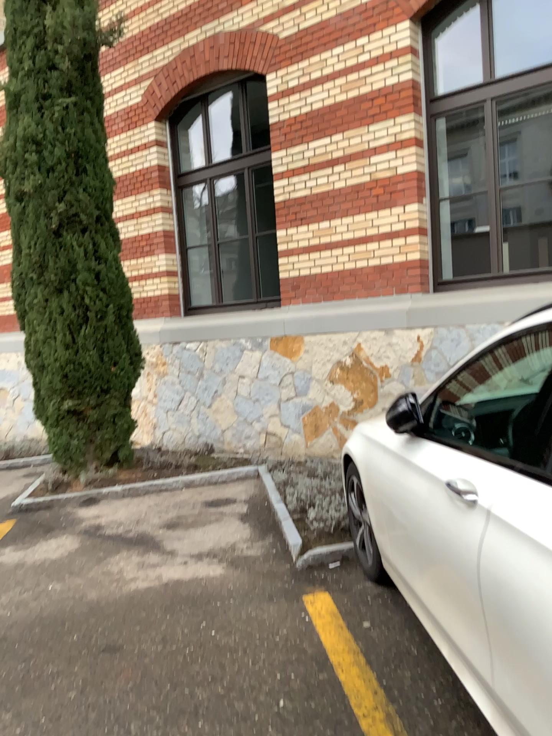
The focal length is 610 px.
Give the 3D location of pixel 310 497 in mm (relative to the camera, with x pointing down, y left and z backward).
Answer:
(986, -256, -4371)

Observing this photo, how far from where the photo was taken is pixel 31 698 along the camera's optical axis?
8.40 ft

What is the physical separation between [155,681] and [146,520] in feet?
7.67

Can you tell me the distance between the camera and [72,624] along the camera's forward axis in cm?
321

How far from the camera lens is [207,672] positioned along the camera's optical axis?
263 cm

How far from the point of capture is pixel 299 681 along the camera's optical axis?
251 centimetres

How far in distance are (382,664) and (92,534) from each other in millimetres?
2774

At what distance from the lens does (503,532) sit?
1.52 metres

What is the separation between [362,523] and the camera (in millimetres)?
3246

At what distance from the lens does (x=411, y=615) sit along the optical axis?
2.87 m

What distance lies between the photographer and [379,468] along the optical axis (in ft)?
9.12

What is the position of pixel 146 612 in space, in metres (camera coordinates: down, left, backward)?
(1.35, 0.69, -3.26)

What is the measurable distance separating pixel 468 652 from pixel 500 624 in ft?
1.33

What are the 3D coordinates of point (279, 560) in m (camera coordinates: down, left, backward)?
(1.26, -0.03, -3.82)

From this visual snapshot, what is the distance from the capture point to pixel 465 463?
6.26 feet
